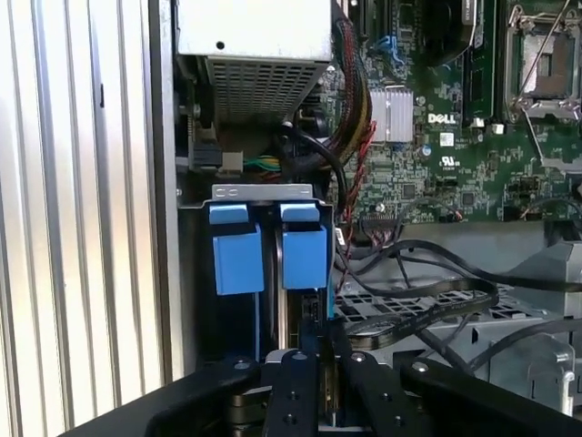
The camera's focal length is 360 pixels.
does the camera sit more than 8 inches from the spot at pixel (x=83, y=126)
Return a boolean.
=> True
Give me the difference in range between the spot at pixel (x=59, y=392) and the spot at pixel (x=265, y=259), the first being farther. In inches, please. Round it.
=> 5 inches.
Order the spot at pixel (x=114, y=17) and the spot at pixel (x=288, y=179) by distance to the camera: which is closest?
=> The spot at pixel (x=288, y=179).
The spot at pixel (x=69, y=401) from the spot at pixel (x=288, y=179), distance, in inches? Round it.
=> 10 inches.
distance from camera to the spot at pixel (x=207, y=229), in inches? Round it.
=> 6 inches.
